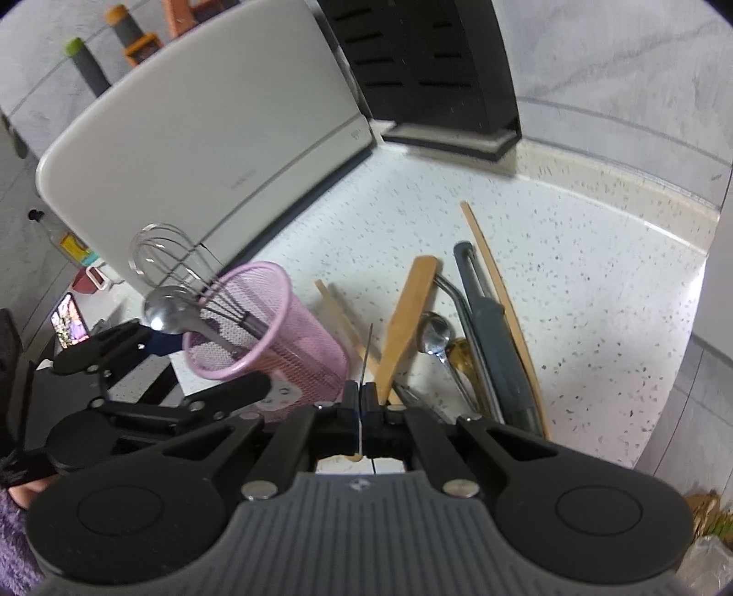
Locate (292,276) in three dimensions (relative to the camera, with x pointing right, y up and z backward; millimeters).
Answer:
(-72, 35, -360)

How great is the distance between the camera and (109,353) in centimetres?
18.6

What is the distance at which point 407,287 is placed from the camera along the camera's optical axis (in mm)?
270

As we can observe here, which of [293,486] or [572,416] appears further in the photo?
[572,416]

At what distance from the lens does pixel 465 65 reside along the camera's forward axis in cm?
21.5

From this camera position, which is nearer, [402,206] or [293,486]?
[293,486]

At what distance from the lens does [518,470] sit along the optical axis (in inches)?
2.38

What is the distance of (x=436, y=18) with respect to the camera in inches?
7.47

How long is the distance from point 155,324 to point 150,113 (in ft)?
0.73

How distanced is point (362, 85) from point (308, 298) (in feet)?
0.79

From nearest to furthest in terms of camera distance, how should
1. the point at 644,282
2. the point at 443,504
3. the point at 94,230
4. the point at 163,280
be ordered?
the point at 443,504
the point at 644,282
the point at 94,230
the point at 163,280

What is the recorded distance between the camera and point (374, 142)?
459 mm

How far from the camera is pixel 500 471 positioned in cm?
6.2

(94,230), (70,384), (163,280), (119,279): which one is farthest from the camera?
(119,279)

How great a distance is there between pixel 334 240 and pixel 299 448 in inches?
12.37

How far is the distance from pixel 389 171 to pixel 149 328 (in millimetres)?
333

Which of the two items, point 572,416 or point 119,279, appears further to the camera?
point 119,279

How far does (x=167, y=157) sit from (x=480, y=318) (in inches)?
13.17

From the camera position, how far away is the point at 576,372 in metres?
0.19

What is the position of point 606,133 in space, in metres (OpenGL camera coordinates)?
(0.209, 0.149, -0.206)

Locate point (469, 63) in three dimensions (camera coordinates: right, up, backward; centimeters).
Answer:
(8.6, 19.4, -21.0)

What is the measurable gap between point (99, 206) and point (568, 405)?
1.440 feet

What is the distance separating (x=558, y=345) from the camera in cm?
20.7
